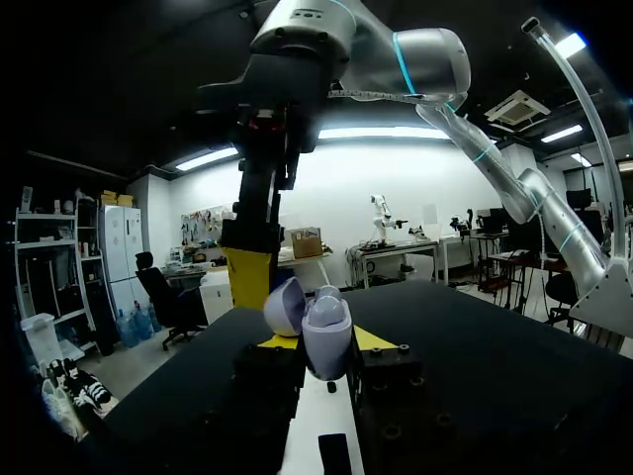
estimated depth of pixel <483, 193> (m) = 3.1
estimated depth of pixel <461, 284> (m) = 2.7
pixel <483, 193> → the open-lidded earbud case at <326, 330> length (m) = 4.3
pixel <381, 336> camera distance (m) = 0.4
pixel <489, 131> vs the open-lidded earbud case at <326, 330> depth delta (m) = 2.5
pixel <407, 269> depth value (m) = 3.0
